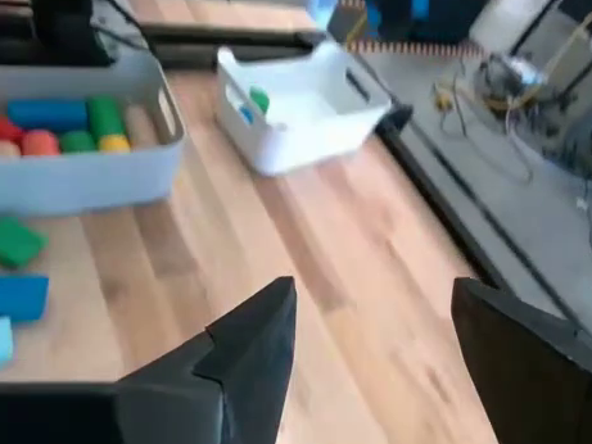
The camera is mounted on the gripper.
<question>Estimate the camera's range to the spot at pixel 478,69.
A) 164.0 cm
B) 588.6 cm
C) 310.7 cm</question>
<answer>C</answer>
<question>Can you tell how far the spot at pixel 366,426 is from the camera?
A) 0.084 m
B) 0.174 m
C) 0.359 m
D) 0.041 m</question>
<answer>C</answer>
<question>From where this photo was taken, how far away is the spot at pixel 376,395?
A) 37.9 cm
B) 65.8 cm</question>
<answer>A</answer>
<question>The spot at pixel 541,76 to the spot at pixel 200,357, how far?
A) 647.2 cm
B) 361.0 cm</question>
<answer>B</answer>
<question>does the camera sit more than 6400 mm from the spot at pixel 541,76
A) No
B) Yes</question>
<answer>A</answer>
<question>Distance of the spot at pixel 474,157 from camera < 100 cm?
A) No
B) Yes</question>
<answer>A</answer>
